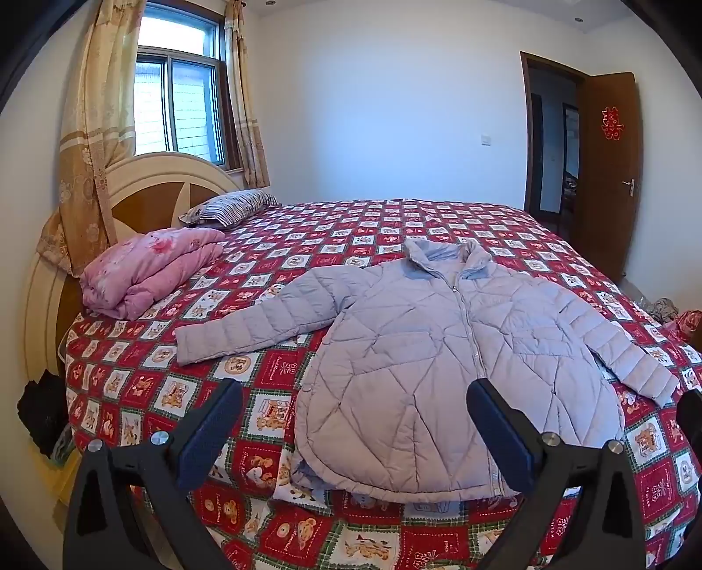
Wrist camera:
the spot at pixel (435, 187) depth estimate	220.5 centimeters
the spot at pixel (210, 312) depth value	60.5 centimeters
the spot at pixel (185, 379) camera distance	41.1 centimeters
